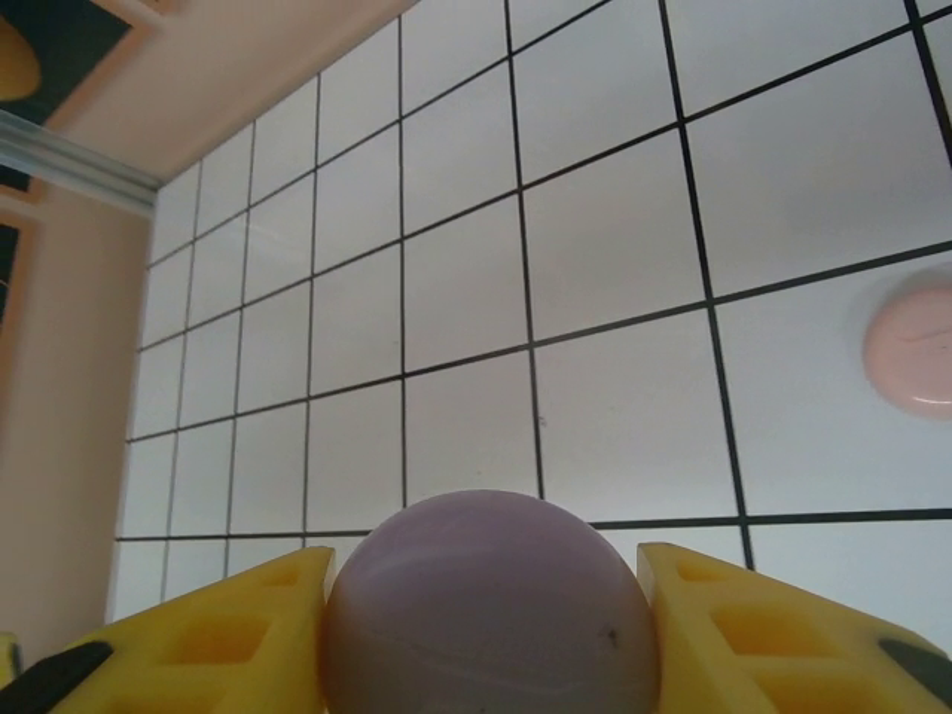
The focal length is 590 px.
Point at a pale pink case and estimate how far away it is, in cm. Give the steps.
Location: (915, 350)
Endpoints: (908, 295), (908, 409)
Size in pixels = 409 - 295 = 114 px
Physical size ≈ 4.3 cm
Depth = focal length · physical size / size in pixels = 590 · 4.3 / 114 = 22.3 cm
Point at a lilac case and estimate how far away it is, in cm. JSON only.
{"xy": [491, 573], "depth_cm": 7.8}
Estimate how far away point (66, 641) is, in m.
0.597
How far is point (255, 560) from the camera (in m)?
0.454
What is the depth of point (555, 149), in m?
0.351
